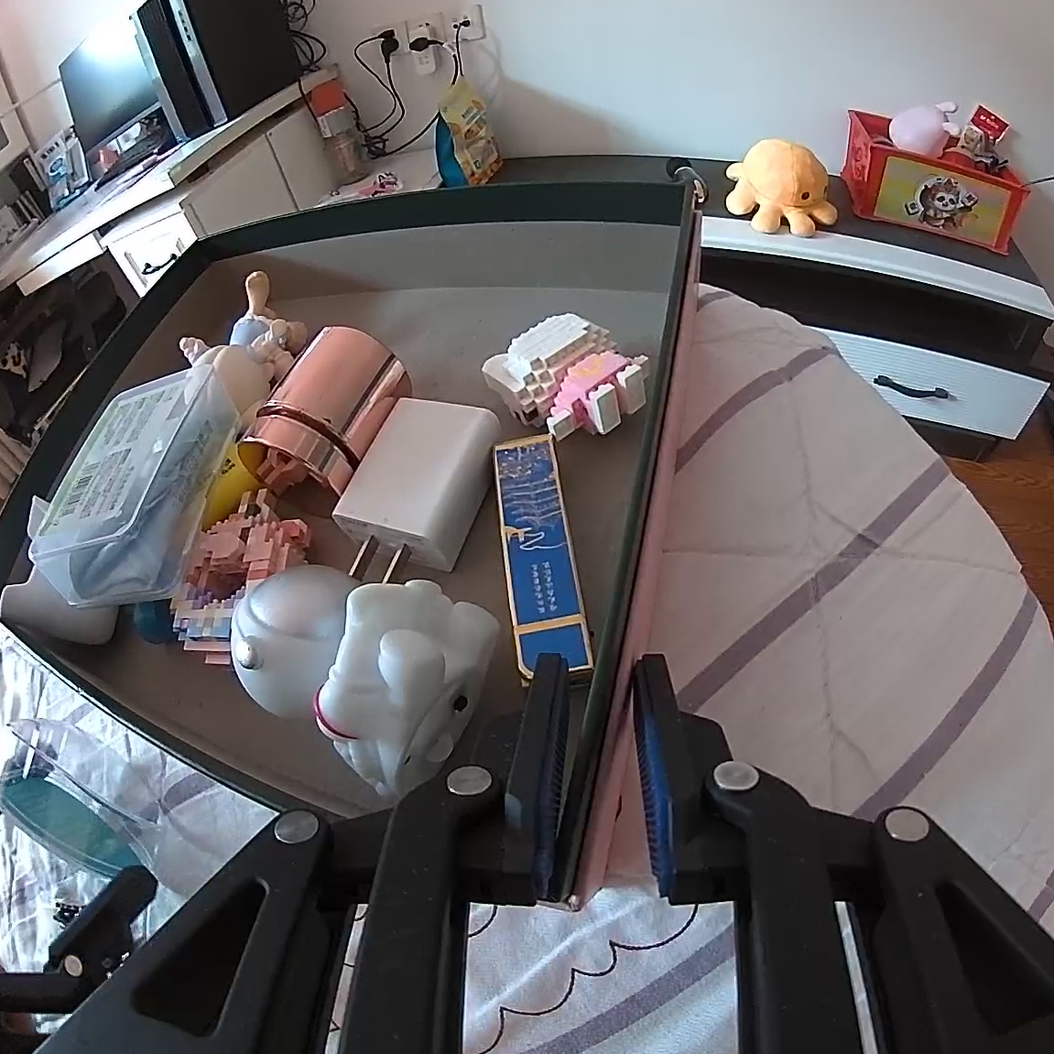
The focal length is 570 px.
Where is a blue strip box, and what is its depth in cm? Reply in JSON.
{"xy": [539, 548], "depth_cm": 15.7}
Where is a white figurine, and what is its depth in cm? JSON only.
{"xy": [397, 667], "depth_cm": 10.9}
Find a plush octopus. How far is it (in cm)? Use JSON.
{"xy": [777, 181], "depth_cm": 74.8}
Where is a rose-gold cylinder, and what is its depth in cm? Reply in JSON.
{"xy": [333, 410], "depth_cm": 16.4}
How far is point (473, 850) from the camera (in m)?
0.068
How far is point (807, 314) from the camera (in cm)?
84.8
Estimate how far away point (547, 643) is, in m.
0.143
